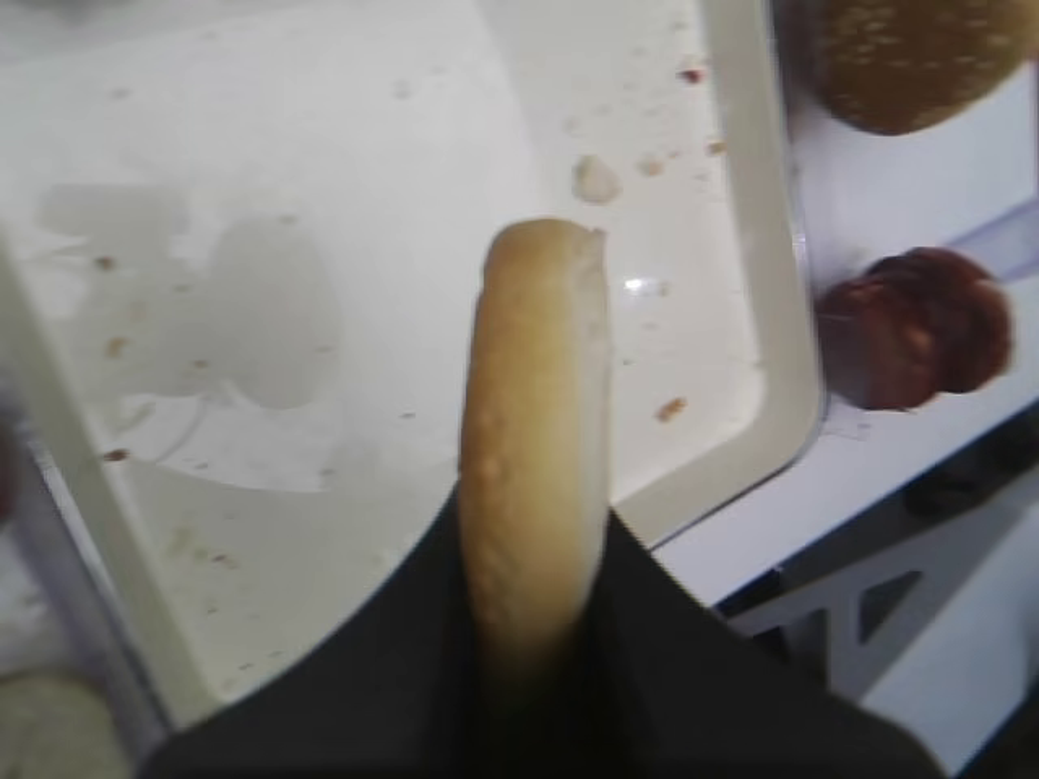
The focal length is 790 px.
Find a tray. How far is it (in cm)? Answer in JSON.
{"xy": [254, 202], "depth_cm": 23.6}
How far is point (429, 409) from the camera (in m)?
0.270
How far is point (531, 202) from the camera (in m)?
0.273
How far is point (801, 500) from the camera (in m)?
0.355
